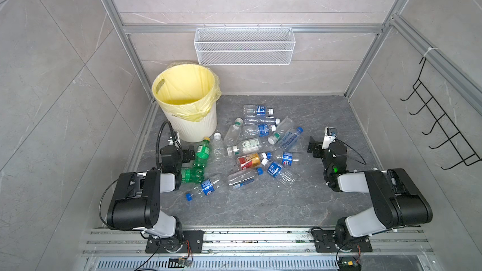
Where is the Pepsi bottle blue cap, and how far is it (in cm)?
(207, 186), 82.7 cm
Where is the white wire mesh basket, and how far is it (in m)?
(260, 51), 0.952 m
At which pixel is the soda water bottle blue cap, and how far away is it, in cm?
(292, 136), 98.2 cm
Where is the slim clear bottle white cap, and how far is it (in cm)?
(219, 156), 97.3 cm
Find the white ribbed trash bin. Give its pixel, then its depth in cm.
(185, 129), 92.5 cm
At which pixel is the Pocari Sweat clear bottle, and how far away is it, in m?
(253, 130), 1.054 m
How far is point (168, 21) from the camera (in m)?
0.92
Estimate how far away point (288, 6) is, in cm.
87.1
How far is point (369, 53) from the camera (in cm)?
103.6
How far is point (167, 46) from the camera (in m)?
1.02
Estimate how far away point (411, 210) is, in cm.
44.7
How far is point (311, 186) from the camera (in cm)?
89.0
